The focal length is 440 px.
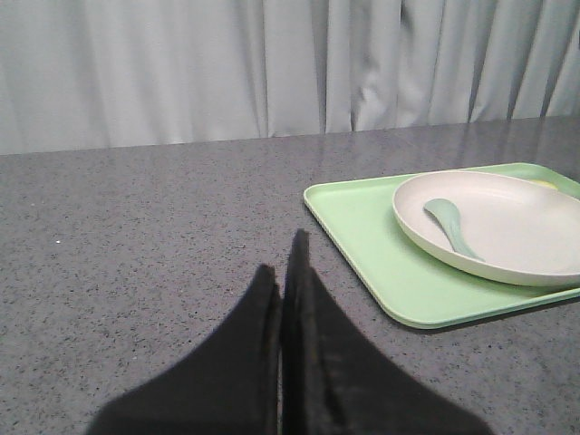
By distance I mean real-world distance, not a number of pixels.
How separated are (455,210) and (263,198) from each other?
0.23m

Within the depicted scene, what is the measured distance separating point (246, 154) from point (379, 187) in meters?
0.23

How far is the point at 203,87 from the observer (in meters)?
0.73

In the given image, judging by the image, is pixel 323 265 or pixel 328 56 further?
pixel 328 56

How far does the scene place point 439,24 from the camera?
0.80 m

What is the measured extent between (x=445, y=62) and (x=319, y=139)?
28.6 centimetres

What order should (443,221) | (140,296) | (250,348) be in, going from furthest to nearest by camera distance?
(443,221) → (140,296) → (250,348)

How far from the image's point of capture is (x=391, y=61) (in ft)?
2.64

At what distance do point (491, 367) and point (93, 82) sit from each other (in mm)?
638

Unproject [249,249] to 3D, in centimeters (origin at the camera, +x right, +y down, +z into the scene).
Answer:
(-4.3, 5.4, 46.2)

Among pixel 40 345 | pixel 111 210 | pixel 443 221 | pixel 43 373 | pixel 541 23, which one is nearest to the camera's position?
pixel 43 373

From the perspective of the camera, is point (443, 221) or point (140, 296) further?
point (443, 221)

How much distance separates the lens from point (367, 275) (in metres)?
0.43

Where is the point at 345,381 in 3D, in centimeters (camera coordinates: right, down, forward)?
(0.8, 2.8, 6.8)

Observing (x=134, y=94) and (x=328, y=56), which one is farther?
(x=328, y=56)

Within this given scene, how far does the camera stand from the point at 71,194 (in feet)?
1.86

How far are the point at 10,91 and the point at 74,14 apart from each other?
0.14 metres

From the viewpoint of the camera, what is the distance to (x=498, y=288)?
41.2cm

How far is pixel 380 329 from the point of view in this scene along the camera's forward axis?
36.4cm

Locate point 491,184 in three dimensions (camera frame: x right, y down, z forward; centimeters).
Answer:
(26.0, -1.7, 57.9)

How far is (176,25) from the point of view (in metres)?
0.68

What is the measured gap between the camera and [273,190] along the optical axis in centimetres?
59.5

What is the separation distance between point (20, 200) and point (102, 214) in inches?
4.50
